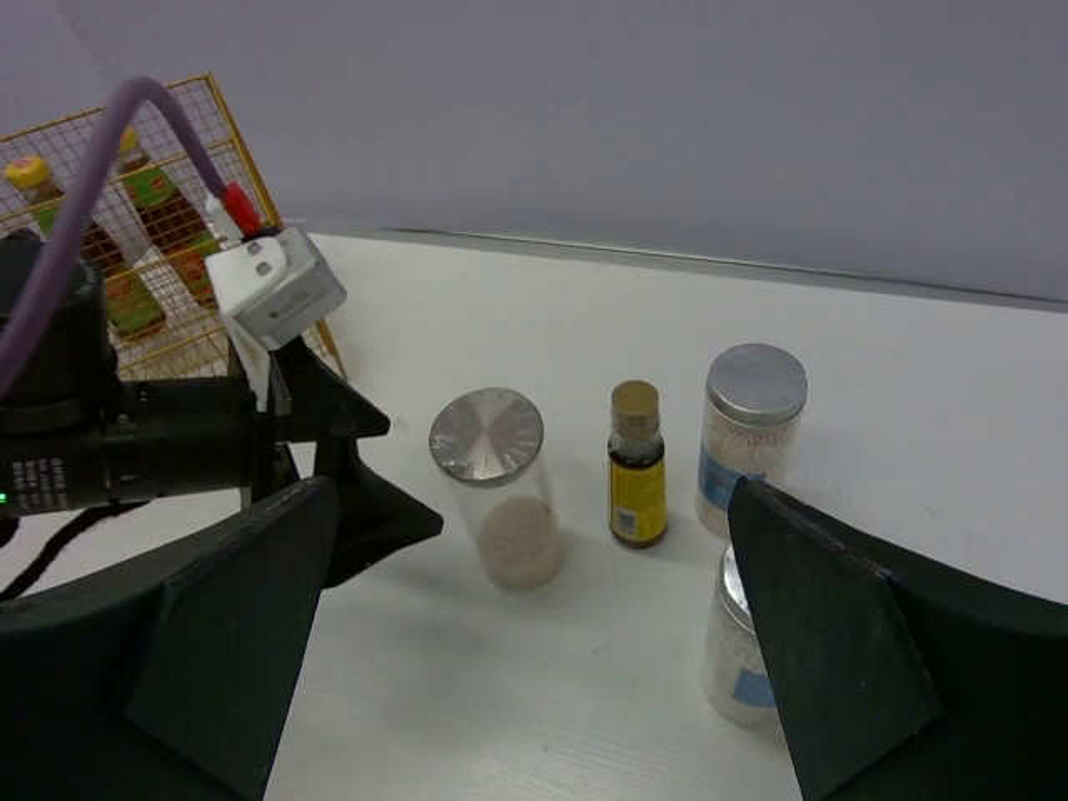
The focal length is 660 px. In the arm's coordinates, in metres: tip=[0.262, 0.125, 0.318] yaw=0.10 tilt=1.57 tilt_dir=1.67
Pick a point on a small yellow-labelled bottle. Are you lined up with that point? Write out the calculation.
Small yellow-labelled bottle: pixel (636, 476)
Spot straight below the gripper: (605, 783)
Offset right in the picture ≈ 0.036 m
Offset up in the picture ≈ 0.155 m
Picture right, in the arm's axes = (cos(yaw), sin(yaw)) = (cos(0.10), sin(0.10)) = (0.995, 0.100)
Picture up, in the arm's axes = (-sin(yaw), cos(yaw)) = (-0.100, 0.995)
Move = offset right × picture right + offset up × picture up = 0.036 × (0.995, 0.100) + 0.155 × (-0.100, 0.995) = (0.020, 0.158) m
Goal = tip + move = (0.262, 0.125) + (0.020, 0.158) = (0.282, 0.283) m
Length of the move = √(0.020² + 0.158²) = 0.159 m
Lined up (within 0.02 m)? 0.159 ≥ 0.02, so no
